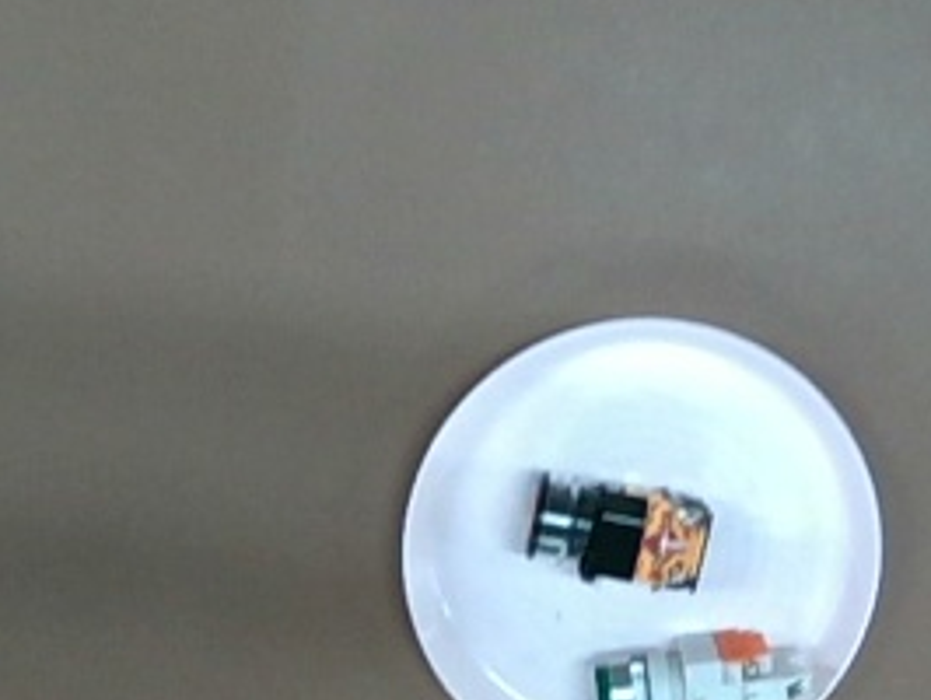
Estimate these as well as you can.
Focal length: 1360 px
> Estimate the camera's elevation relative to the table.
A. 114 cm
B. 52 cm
B
